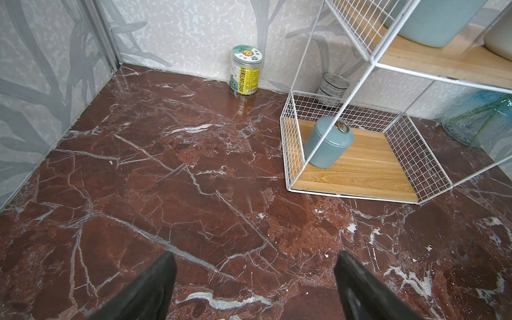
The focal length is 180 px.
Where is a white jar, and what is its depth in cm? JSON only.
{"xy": [246, 56], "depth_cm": 44.1}
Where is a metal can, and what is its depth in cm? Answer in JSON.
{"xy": [335, 84], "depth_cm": 50.2}
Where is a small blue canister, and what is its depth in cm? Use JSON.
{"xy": [338, 140], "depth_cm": 32.3}
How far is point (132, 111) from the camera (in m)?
0.390
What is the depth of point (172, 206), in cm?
29.6
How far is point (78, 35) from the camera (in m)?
0.392
